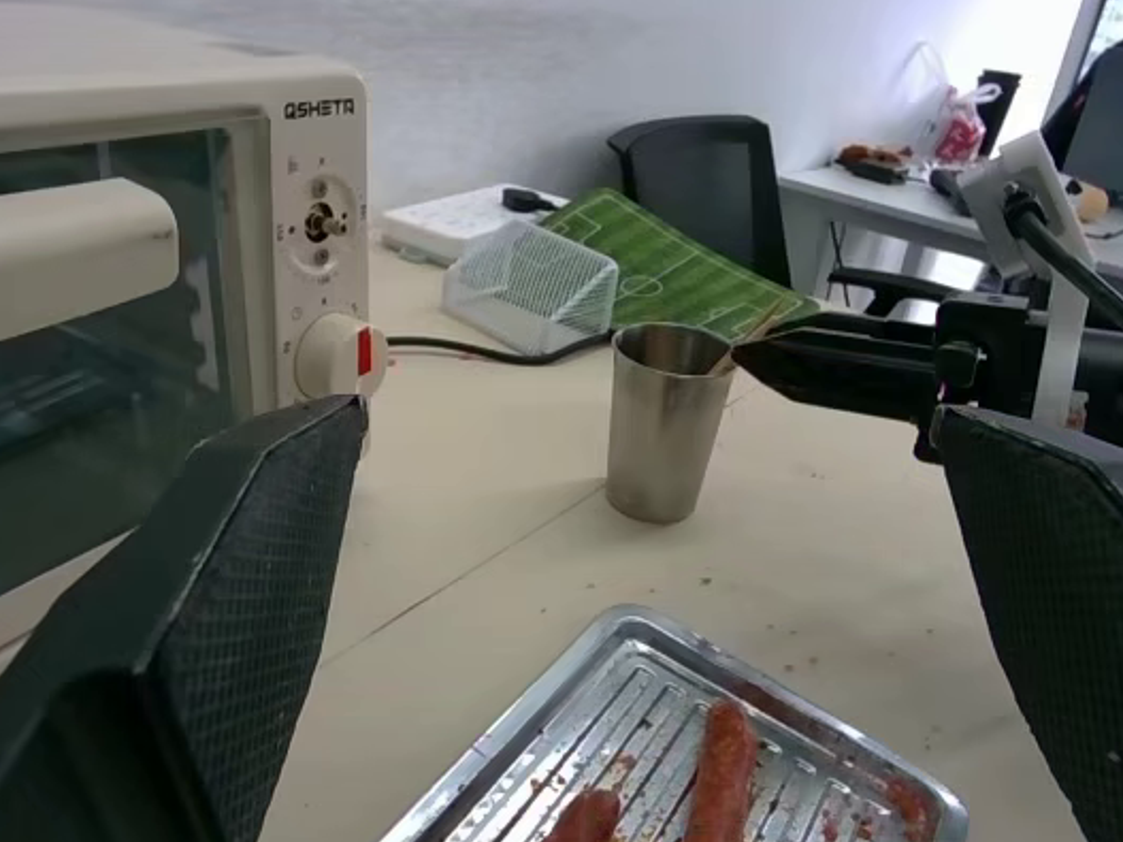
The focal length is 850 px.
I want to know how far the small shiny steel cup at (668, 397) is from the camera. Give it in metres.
It's 0.386 metres away.
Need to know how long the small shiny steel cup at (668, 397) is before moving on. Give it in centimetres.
Looks like 10.1 centimetres.
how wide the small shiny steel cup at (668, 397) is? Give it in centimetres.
I'd say 5.0 centimetres.
